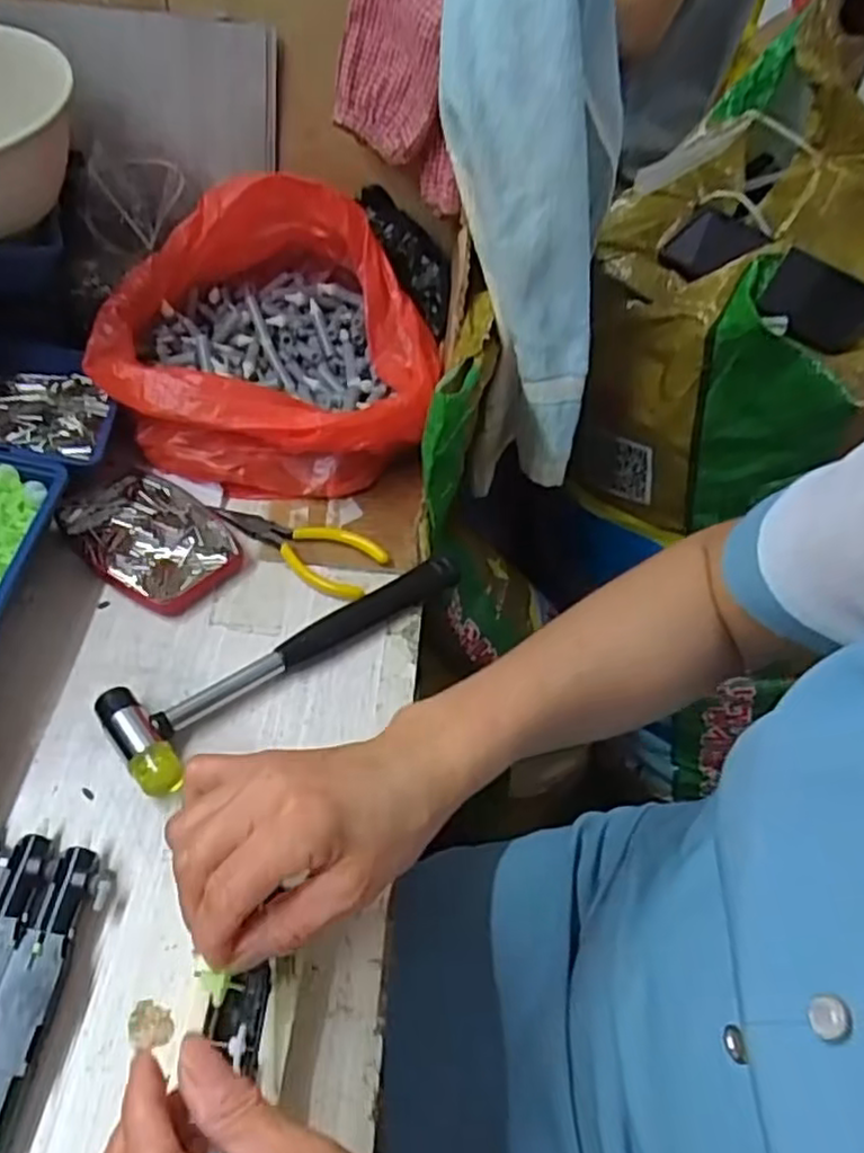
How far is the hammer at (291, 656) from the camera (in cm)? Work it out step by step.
Edges: (137, 785), (445, 560)
Actual size across the line of sight ≈ 22.3 cm
Size in the image = √((445 - 137)² + (785 - 560)²) = 381 px
Focal length ≈ 770 px
Distance = focal length · actual size / size in the image = 770 · 22.3 / 381 = 45.1 cm
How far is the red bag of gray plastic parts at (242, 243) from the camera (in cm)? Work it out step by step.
Edges: (83, 354), (439, 354)
Actual size across the line of sight ≈ 25.8 cm
Size in the image = 439 - 83 = 356 px
Distance = focal length · actual size / size in the image = 770 · 25.8 / 356 = 55.8 cm
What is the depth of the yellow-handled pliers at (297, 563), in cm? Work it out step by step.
Edges: (211, 510), (386, 567)
Actual size across the line of sight ≈ 12.1 cm
Size in the image = √((386 - 211)² + (567 - 510)²) = 184 px
Distance = focal length · actual size / size in the image = 770 · 12.1 / 184 = 50.6 cm
